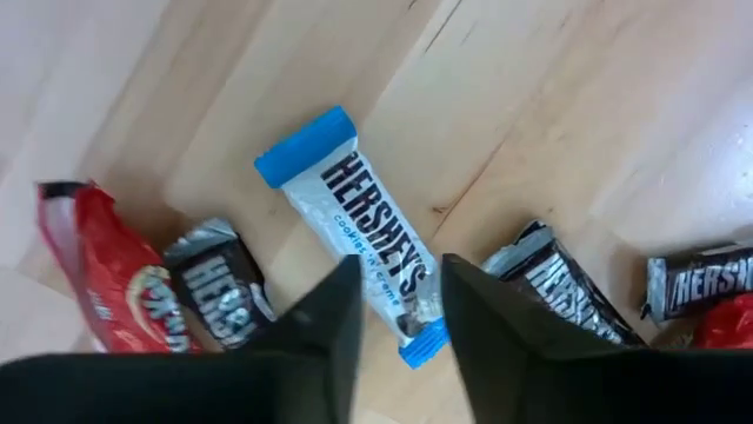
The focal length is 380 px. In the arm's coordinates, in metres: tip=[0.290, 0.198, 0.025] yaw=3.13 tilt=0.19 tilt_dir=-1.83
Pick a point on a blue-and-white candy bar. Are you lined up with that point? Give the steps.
Blue-and-white candy bar: at (352, 224)
Spot straight below the gripper: (404, 258)
Gap right in the picture ≈ -0.016 m
Gap up in the picture ≈ 0.012 m
Picture right, in the arm's axes = (cos(yaw), sin(yaw)) = (cos(3.13), sin(3.13)) = (-1.000, 0.012)
Picture up, in the arm's axes = (-sin(yaw), cos(yaw)) = (-0.012, -1.000)
Move = gap right × picture right + gap up × picture up = -0.016 × (-1.000, 0.012) + 0.012 × (-0.012, -1.000) = (0.016, -0.012) m
Goal = tip + move = (0.290, 0.198) + (0.016, -0.012) = (0.306, 0.186) m
Distance to move = √(0.016² + (-0.012)²) = 0.02000 m
Lined up (within 0.02 m)? 0.02000 ≥ 0.02, so no
